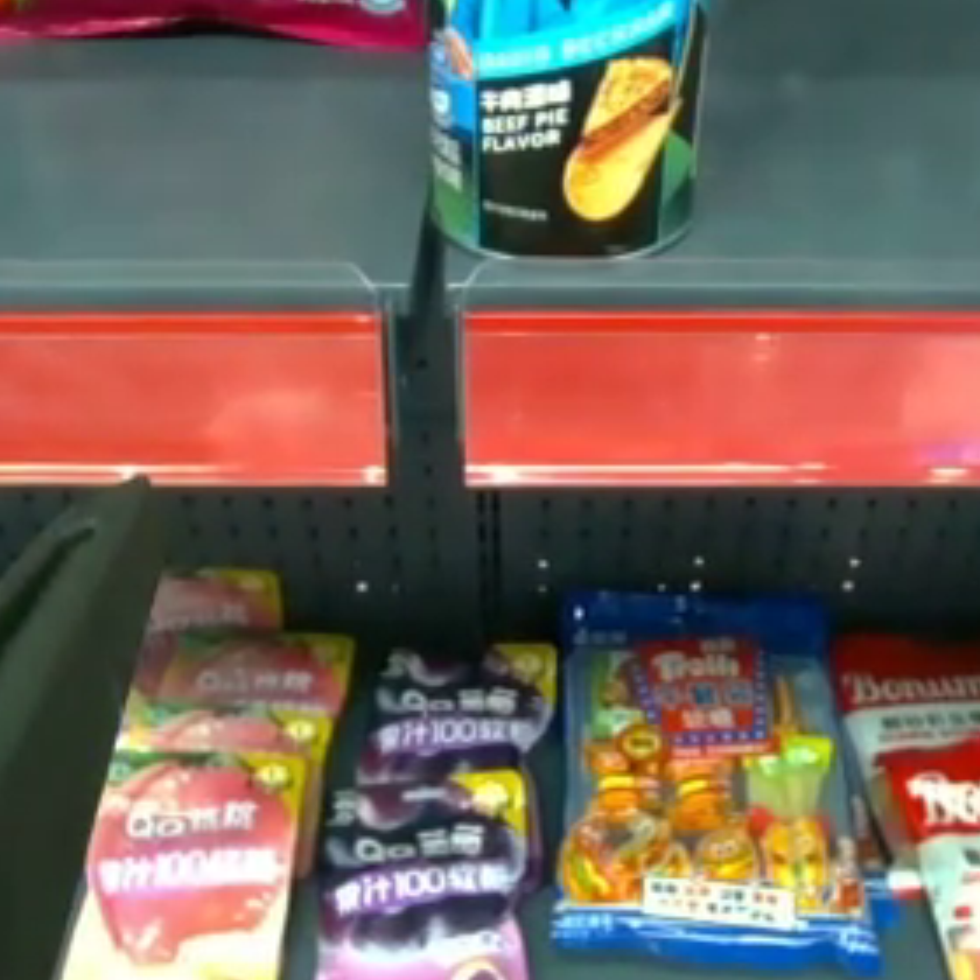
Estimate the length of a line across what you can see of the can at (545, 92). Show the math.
Real span ≈ 6.0 cm
Edge pixels: (432, 92), (698, 92)
Span in pixels = 698 - 432 = 266 px
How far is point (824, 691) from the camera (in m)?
0.660
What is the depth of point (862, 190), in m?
0.292
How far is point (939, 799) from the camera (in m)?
0.603
